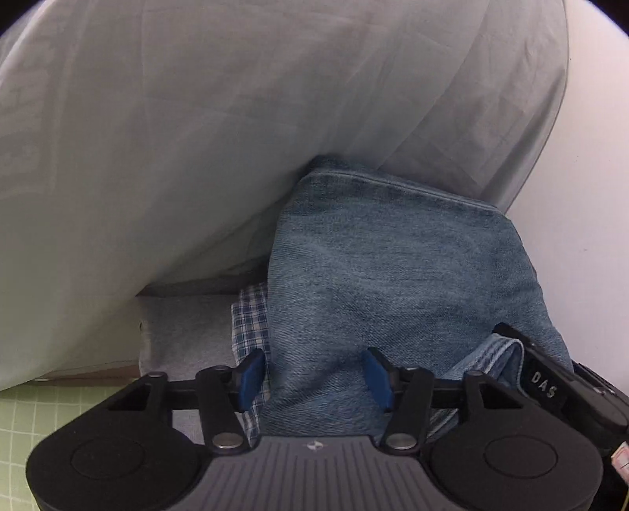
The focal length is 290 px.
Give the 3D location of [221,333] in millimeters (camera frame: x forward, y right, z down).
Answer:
(233, -79, 41)

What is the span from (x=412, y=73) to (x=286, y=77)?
0.250 feet

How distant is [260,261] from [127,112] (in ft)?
0.491

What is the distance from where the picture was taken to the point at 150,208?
140 mm

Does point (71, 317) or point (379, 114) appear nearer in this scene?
point (379, 114)

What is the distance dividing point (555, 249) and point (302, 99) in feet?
0.783

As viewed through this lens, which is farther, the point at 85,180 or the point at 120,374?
the point at 120,374

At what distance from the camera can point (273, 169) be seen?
157 millimetres

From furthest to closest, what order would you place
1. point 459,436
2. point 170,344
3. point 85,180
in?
point 170,344, point 85,180, point 459,436

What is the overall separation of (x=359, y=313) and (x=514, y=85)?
8.46 inches

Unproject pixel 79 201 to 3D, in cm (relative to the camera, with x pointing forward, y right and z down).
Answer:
(11.7, -13.1, -4.6)

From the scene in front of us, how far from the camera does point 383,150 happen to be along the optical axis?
0.172 m

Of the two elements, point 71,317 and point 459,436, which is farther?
point 71,317

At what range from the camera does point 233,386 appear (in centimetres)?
9.0

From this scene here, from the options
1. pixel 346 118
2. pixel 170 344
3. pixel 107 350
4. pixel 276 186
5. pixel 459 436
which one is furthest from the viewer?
pixel 107 350

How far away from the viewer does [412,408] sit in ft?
0.238

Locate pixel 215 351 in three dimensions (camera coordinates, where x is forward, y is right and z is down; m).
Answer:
(0.223, -0.081, 0.054)

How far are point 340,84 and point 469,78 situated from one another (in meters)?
0.098

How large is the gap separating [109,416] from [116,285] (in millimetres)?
147

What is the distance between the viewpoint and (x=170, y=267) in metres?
0.188

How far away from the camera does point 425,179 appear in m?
0.201

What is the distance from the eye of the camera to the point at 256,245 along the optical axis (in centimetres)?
20.7

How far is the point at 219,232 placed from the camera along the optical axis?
0.591ft
